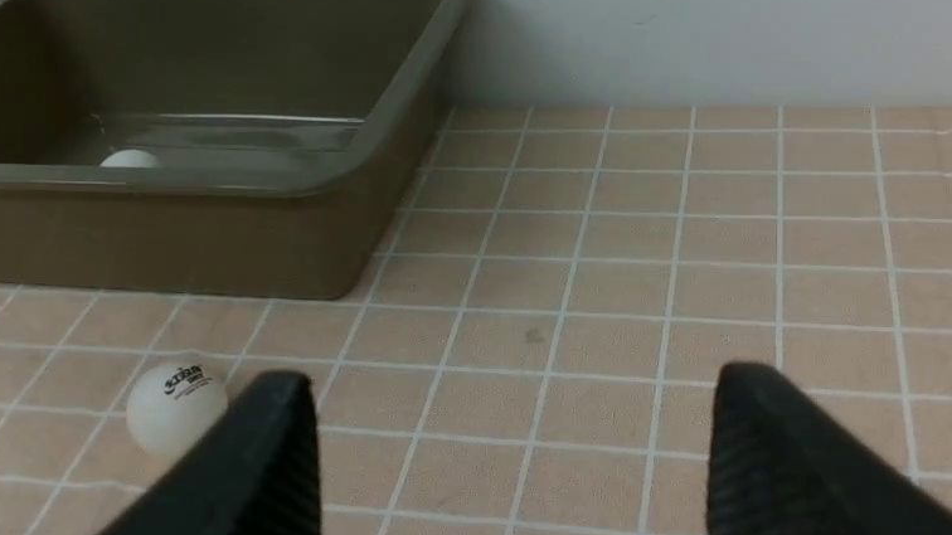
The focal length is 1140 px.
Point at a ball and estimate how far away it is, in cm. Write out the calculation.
Location: (176, 405)
Edge pixels: (136, 441), (207, 370)
Span in pixels = √((207 - 136)² + (441 - 370)²) = 100 px
Physical span ≈ 3.9 cm
Depth = focal length × physical span / span in pixels = 1140 × 3.9 / 100 = 44.5 cm
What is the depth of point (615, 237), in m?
0.572
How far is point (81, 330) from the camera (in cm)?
56.7
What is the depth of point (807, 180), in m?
0.590
